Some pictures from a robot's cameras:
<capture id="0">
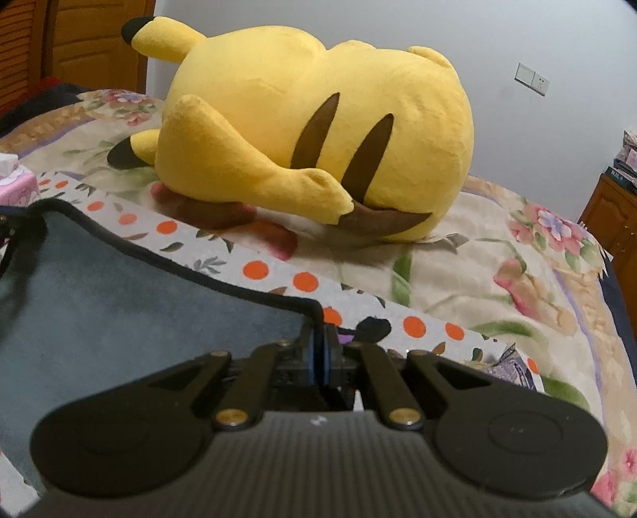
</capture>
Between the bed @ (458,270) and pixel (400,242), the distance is 8.2 centimetres.
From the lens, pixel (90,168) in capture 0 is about 34.3 centimetres away.
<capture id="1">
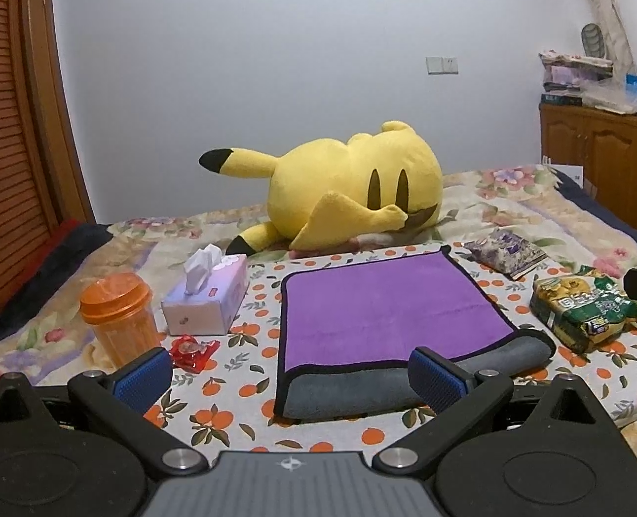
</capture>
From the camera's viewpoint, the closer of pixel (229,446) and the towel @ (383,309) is pixel (229,446).
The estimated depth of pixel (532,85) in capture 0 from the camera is 86.7 centimetres.
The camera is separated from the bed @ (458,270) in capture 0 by 33.0 centimetres.
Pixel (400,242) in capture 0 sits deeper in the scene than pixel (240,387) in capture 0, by 27.0 centimetres.
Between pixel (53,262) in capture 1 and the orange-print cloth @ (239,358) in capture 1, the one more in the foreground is the orange-print cloth @ (239,358) in capture 1.
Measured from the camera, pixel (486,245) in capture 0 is 39.6 centimetres away.
